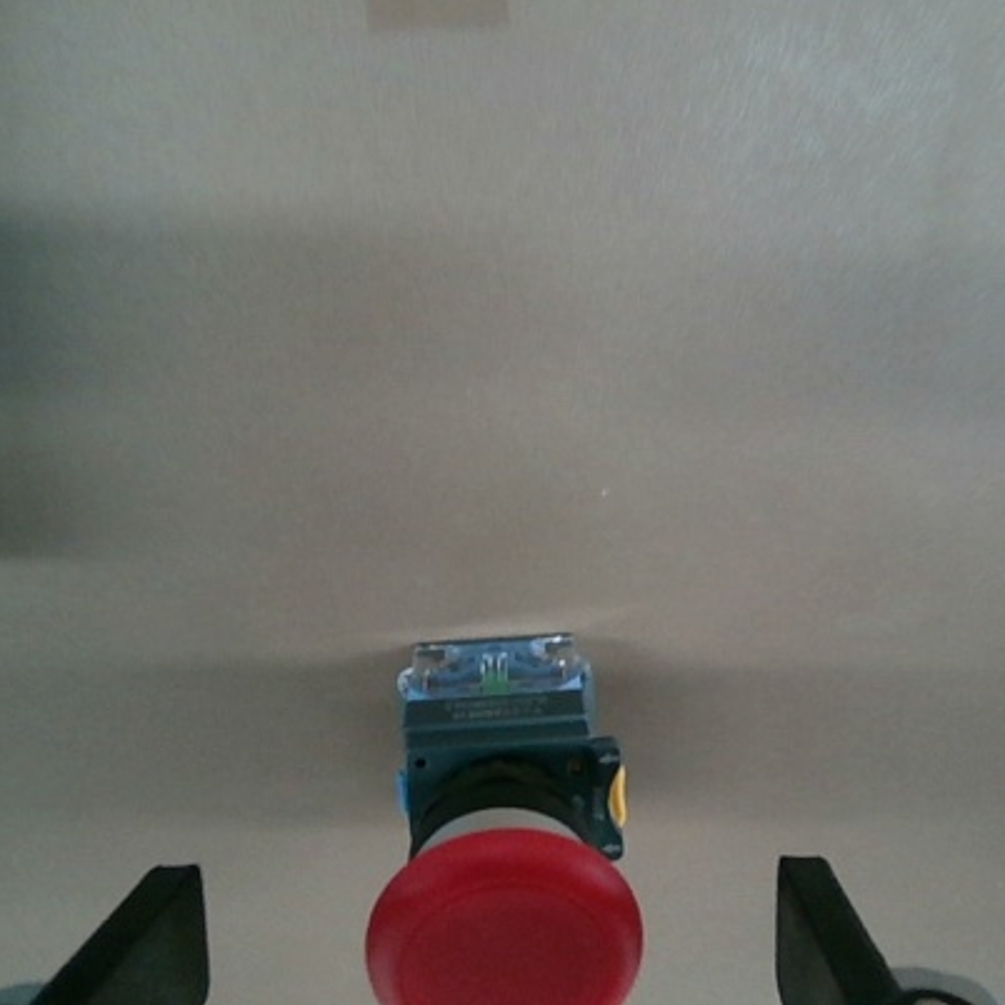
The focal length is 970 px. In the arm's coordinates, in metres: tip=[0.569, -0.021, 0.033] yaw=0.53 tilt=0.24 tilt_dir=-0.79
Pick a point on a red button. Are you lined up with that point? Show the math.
Red button: at (508, 933)
Spot straight below the gripper: (497, 884)
Error right in the image ≈ 0.002 m
Error up in the image ≈ 0.017 m (as if seen from straight overhead; perspective puts the point's pixel below the landing spot)
Image right, in the arm's axes = (cos(yaw), sin(yaw)) = (cos(0.53), sin(0.53)) = (0.863, 0.506)
Image up, in the arm's axes = (-sin(yaw), cos(yaw)) = (-0.506, 0.863)
Move = error right × image right + error up × image up = 0.002 × (0.863, 0.506) + 0.017 × (-0.506, 0.863) = (-0.007, 0.016) m
Target = tip + move = (0.569, -0.021) + (-0.007, 0.016) = (0.562, -0.005) m
Length of the move = √((-0.007)² + 0.016²) = 0.017 m
Lined up (within 0.02 m)? 0.017 < 0.02, so yes
